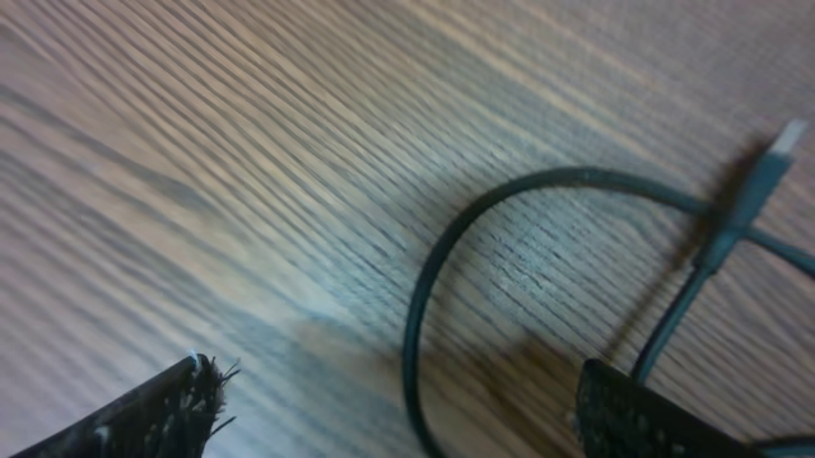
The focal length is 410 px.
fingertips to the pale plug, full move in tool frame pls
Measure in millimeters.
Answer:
right by 121 mm; up by 42 mm; forward by 61 mm
